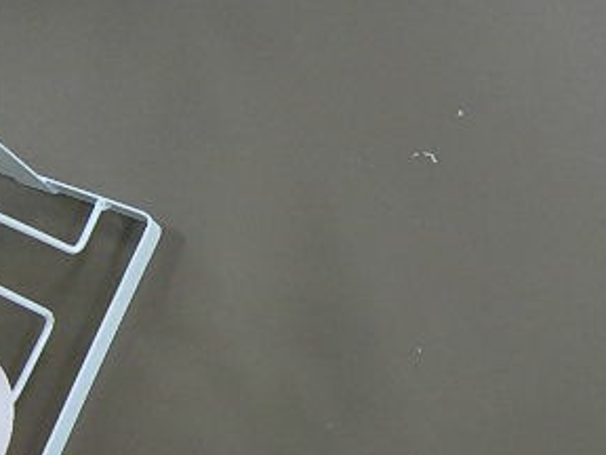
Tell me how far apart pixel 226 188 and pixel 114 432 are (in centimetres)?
12.2

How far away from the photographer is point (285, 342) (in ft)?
1.449

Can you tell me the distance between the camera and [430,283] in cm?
43.8

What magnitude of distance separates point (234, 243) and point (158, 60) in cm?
10.5

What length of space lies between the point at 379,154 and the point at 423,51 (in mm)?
57

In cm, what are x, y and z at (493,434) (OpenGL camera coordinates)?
(8.1, -8.9, -41.0)

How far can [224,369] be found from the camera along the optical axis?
443 millimetres

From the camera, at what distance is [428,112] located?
0.466 meters

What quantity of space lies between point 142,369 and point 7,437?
9.7cm

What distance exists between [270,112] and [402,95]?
64mm

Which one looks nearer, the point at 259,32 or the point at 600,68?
the point at 600,68

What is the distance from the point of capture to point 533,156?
44.9 centimetres

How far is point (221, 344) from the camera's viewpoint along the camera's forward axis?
447 millimetres

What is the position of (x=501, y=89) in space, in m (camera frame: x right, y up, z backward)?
(0.095, 0.066, -0.464)

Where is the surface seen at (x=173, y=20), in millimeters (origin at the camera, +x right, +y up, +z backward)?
(-63, 103, -508)

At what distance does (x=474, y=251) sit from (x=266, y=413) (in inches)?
4.64

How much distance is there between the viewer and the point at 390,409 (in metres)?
0.423

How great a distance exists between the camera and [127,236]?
0.472 m

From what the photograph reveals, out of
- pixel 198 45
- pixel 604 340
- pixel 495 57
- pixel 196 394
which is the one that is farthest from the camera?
pixel 198 45

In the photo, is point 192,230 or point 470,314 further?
point 192,230

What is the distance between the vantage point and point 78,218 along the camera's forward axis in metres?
0.479

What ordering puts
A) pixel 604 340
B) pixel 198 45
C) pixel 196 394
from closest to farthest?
1. pixel 604 340
2. pixel 196 394
3. pixel 198 45
